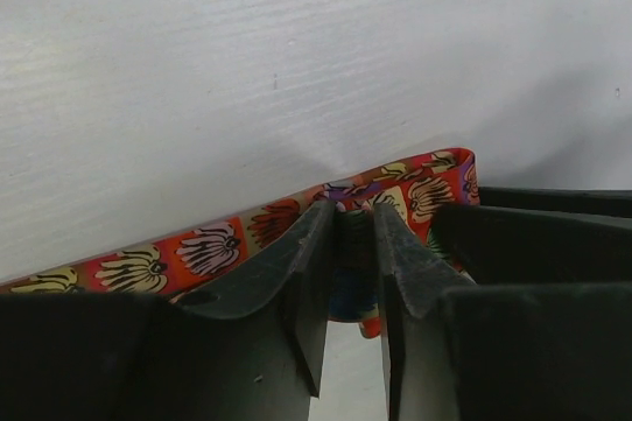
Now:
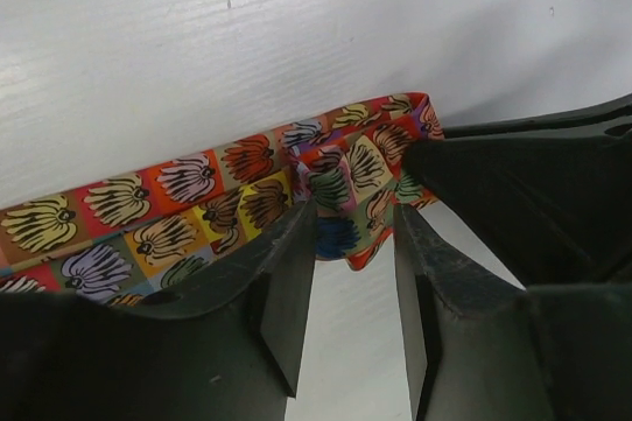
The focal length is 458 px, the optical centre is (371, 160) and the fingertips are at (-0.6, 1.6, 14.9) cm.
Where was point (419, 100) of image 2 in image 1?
[465, 157]
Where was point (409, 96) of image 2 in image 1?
[455, 152]
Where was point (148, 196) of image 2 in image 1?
[166, 270]
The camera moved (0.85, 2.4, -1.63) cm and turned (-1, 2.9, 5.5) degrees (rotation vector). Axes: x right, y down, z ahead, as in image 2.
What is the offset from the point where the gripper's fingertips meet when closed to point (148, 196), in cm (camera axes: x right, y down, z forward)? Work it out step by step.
Same point in image 1: (166, 270)
Lens distortion: small
Corrected for the turn = (166, 270) rotated by (1, -2.9, -5.5) degrees = (150, 285)
Parallax in y = 285 − 196 = 89 px
Pixels from centre = 285 − 160 = 125 px
Depth = (focal length × move down − pixels from centre × move ahead) / parallax = (458 × 2.4 − 125 × (-1.63)) / 89 = (1099.2 − (-203.75)) / 89 = 1302.95 / 89 = 14.6 cm
Right of the camera = (x − centre x) × depth / focal length = (148 − 371) × 14.6 / 458 = -7.1 cm
Down from the camera = (y − centre y) × depth / focal length = (196 − 160) × 14.6 / 458 = 1.1 cm
From the fingertips = (right, down, depth) − fingertips = (-7.1, 1.1, 14.6) − (-0.6, 1.6, 14.9) = (-6.5, -0.5, -0.3) cm
Between the fingers? no
